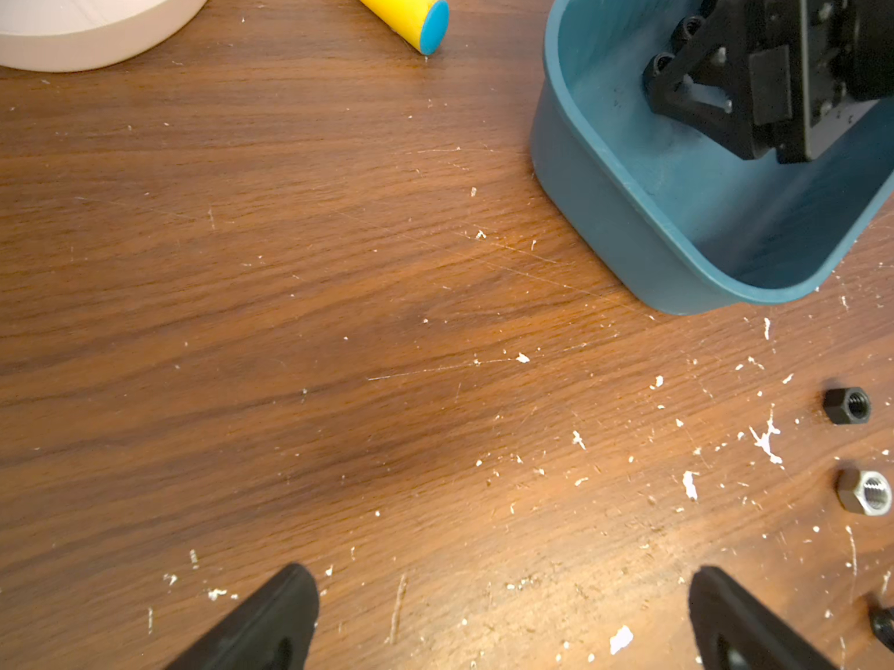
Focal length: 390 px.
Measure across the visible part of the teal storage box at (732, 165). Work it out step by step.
Physical size ≈ 15.7 cm
Opposite edges: (544, 64), (858, 234)
Apparent size = √((858 - 544)² + (234 - 64)²) = 357 px
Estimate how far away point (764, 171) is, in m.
0.262
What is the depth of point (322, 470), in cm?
18.0
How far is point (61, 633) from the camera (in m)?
0.152
